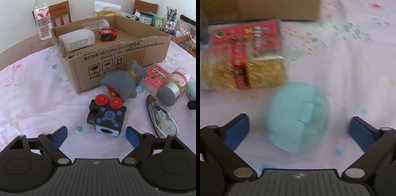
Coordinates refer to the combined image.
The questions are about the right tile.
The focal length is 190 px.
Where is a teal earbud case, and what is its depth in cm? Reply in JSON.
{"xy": [297, 119], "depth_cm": 12.7}
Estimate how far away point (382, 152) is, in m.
0.068
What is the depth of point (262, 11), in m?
0.213
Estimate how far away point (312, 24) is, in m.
0.227
